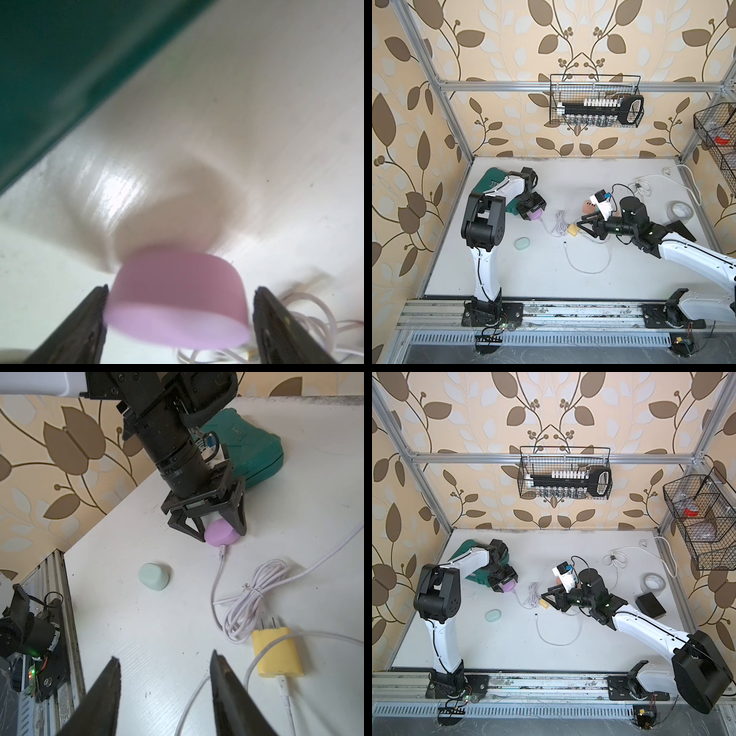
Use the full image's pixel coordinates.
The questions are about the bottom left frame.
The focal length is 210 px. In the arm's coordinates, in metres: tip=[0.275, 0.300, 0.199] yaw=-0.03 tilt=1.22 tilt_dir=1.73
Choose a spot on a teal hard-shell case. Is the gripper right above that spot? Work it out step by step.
Teal hard-shell case: pixel (254, 448)
Spot straight below the gripper: (246, 713)
Error right in the picture ≈ 0.114 m
Error up in the picture ≈ 0.346 m
Picture right, in the arm's axes = (cos(yaw), sin(yaw)) = (cos(-0.03), sin(-0.03)) = (1.000, -0.030)
Picture up, in the arm's axes = (-sin(yaw), cos(yaw)) = (0.030, 1.000)
Move = error right × picture right + error up × picture up = 0.114 × (1.000, -0.030) + 0.346 × (0.030, 1.000) = (0.124, 0.343) m
New position = tip + move = (0.275, 0.300) + (0.124, 0.343) = (0.399, 0.643) m
Distance to move = √(0.124² + 0.343²) = 0.365 m
Lined up (within 0.02 m)? 0.365 ≥ 0.02, so no
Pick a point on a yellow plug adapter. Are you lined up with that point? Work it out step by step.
Yellow plug adapter: pixel (277, 653)
Spot straight below the gripper: (246, 713)
Error right in the picture ≈ 0.048 m
Error up in the picture ≈ 0.045 m
Picture right, in the arm's axes = (cos(yaw), sin(yaw)) = (cos(-0.03), sin(-0.03)) = (1.000, -0.030)
Picture up, in the arm's axes = (-sin(yaw), cos(yaw)) = (0.030, 1.000)
Move = error right × picture right + error up × picture up = 0.048 × (1.000, -0.030) + 0.045 × (0.030, 1.000) = (0.049, 0.044) m
New position = tip + move = (0.275, 0.300) + (0.049, 0.044) = (0.324, 0.344) m
Distance to move = √(0.049² + 0.044²) = 0.066 m
Lined up (within 0.02 m)? 0.066 ≥ 0.02, so no
